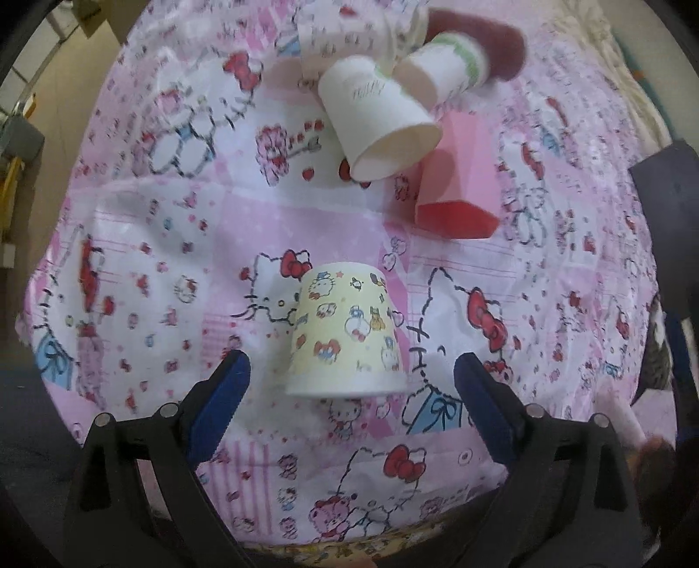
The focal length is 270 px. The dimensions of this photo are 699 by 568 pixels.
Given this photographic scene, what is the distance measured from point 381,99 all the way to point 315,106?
0.083 m

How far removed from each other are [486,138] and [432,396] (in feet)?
0.716

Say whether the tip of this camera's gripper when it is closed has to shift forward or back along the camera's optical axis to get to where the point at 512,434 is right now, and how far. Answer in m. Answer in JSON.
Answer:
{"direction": "back", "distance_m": 0.071}

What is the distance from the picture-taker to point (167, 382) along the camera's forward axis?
13.9cm

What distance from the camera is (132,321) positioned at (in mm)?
137

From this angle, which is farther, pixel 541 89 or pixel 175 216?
pixel 541 89

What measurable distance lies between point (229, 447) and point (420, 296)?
183 millimetres

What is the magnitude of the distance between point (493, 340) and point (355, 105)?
0.709 feet

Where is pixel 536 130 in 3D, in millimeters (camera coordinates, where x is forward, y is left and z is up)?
(259, -252, 204)

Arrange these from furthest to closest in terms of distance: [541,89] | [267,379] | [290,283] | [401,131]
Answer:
1. [541,89]
2. [290,283]
3. [267,379]
4. [401,131]

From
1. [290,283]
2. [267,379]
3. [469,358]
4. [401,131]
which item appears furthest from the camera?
[290,283]

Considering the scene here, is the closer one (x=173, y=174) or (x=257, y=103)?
(x=173, y=174)

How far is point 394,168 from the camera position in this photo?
0.197 m

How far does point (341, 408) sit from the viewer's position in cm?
17.1

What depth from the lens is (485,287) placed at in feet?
0.730

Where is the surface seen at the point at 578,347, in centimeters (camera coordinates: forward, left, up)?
(24.7, -29.4, -8.7)

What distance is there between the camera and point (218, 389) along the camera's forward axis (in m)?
0.082

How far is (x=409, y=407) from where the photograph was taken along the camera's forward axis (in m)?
0.189

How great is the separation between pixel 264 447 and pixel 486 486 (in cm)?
24.4

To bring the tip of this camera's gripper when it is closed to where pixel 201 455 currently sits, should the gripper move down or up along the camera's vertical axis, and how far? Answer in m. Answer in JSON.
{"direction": "down", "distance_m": 0.019}

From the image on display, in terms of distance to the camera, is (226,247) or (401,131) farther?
(226,247)

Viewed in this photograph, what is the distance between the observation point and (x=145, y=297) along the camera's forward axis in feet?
0.478

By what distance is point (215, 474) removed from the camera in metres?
0.135

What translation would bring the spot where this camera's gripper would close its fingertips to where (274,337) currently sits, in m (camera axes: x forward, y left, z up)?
(0.042, 0.051, -0.003)

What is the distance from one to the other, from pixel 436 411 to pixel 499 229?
178 millimetres

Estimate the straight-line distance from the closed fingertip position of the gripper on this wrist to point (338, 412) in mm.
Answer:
69

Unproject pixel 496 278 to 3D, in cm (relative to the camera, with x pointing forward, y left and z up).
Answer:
(22.7, -13.6, 0.2)
